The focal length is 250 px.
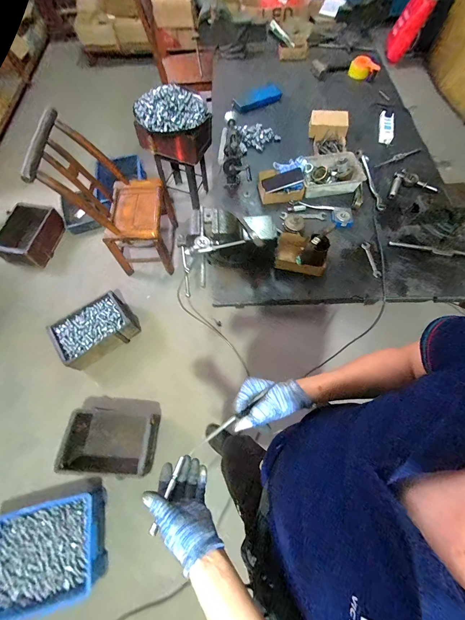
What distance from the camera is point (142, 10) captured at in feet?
4.390

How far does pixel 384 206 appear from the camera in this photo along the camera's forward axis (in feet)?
3.327

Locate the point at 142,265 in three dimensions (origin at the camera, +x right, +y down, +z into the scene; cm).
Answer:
(-56.8, -27.8, 160.1)

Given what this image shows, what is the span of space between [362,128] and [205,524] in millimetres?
1610

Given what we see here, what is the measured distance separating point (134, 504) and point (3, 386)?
3.336 feet

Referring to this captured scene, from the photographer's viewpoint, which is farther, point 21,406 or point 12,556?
point 21,406

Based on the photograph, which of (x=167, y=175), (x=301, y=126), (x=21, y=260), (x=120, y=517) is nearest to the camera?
(x=120, y=517)

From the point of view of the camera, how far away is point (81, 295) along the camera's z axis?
1723 millimetres

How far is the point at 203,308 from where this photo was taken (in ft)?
4.805

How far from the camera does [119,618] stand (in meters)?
1.027

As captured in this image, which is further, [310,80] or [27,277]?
[27,277]

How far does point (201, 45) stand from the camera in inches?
59.49

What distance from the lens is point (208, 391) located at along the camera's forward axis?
4.458ft

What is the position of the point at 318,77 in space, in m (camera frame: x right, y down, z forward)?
(0.475, -1.291, 1.411)

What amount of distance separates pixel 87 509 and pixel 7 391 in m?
0.902

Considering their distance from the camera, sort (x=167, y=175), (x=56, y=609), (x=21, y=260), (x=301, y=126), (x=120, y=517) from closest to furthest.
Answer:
(x=56, y=609) < (x=120, y=517) < (x=301, y=126) < (x=21, y=260) < (x=167, y=175)

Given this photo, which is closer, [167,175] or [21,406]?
[21,406]

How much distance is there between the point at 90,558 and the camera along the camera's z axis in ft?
3.197

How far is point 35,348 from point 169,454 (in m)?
1.104

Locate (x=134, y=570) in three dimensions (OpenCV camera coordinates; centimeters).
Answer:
(-42.5, 113.7, 110.9)

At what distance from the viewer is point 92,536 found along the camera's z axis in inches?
39.43

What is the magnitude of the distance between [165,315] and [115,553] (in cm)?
109.7

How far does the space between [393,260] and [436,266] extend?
0.158 meters
